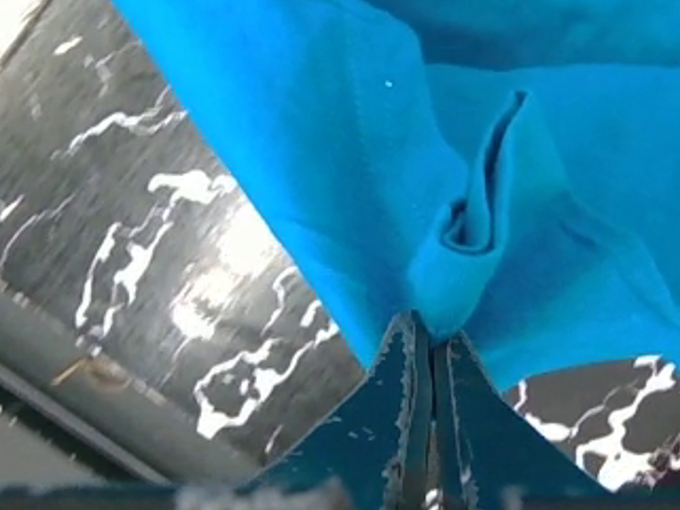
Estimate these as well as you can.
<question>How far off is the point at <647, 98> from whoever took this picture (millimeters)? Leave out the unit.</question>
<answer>265</answer>
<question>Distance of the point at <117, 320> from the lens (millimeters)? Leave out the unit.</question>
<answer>326</answer>
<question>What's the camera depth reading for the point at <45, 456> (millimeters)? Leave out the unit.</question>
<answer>348</answer>
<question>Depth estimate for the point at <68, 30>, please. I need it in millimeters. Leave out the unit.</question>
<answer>291</answer>
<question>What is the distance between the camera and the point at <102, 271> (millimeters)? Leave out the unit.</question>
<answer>319</answer>
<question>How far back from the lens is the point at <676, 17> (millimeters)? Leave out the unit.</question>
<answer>263</answer>
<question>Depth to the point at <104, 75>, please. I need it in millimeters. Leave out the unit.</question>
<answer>295</answer>
